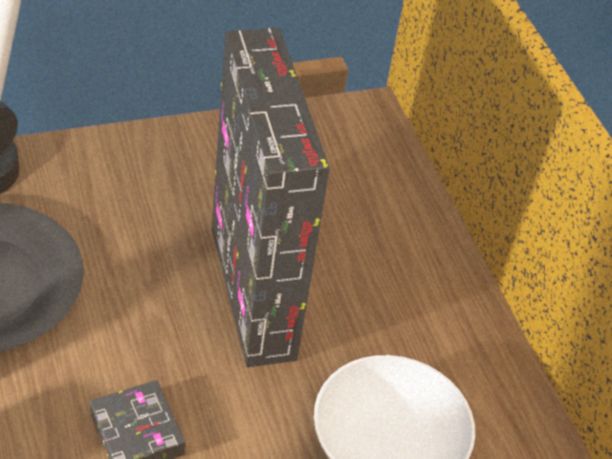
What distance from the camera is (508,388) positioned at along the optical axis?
4.259 feet

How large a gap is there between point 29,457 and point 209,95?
1.53 metres

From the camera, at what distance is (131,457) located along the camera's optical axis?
3.804ft

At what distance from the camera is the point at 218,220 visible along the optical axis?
135.5cm

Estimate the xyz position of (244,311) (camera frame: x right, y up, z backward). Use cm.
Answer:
(-6.6, -8.7, -125.4)

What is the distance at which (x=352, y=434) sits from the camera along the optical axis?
1.23m

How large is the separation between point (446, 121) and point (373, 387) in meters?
0.38

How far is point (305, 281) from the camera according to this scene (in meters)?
1.19

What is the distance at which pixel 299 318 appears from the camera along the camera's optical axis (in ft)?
4.05

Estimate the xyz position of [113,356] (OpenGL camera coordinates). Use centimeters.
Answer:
(-20.9, -13.7, -127.1)

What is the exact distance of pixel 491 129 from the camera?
1354mm

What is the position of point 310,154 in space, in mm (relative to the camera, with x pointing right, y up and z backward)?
(4, 69, -1083)

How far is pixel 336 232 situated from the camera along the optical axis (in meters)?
1.43

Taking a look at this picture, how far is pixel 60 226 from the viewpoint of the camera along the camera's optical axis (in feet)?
4.49

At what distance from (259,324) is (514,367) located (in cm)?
30.2
